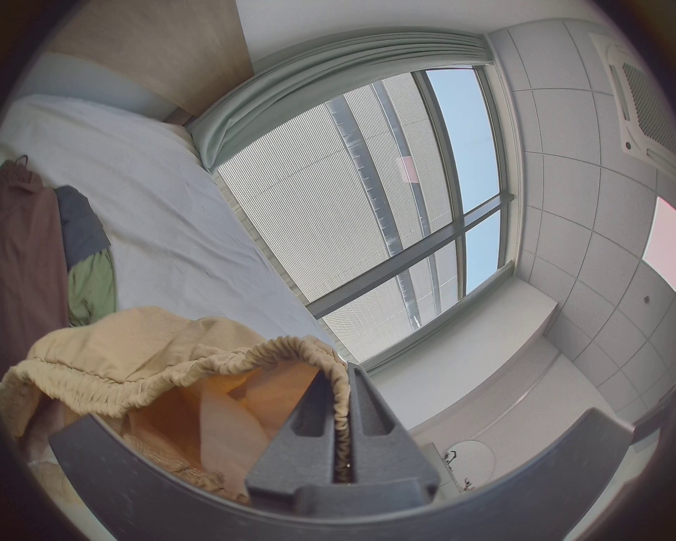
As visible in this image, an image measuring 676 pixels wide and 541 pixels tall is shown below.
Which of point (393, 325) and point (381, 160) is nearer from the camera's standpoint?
point (381, 160)

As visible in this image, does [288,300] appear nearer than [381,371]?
Yes

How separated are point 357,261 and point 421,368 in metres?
1.411

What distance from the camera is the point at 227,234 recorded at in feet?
2.493

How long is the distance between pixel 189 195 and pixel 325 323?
4.495 feet

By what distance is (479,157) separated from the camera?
4.466 ft

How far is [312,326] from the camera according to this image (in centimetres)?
128.3

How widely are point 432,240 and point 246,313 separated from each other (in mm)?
1579

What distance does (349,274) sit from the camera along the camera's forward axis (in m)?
1.567

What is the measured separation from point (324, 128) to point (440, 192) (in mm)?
1131

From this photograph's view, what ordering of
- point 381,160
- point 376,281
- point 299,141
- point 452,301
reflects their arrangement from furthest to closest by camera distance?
1. point 452,301
2. point 376,281
3. point 381,160
4. point 299,141

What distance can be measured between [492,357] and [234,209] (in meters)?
2.708

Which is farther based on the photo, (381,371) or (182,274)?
(381,371)

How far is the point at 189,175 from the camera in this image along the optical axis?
58.7 cm

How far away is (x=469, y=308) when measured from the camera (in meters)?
1.964

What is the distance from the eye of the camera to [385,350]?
1893 millimetres

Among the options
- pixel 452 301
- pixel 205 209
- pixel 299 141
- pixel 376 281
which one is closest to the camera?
pixel 205 209

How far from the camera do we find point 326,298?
1.564 meters

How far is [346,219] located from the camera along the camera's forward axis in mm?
1309

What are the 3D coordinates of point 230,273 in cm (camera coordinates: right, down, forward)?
(-40.5, 0.9, 63.4)

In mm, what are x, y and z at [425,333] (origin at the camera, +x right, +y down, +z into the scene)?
(992, 702, 1870)

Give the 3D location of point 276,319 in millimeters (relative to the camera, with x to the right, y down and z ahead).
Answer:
(-285, 229, 820)

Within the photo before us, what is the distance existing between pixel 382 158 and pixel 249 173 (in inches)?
35.24
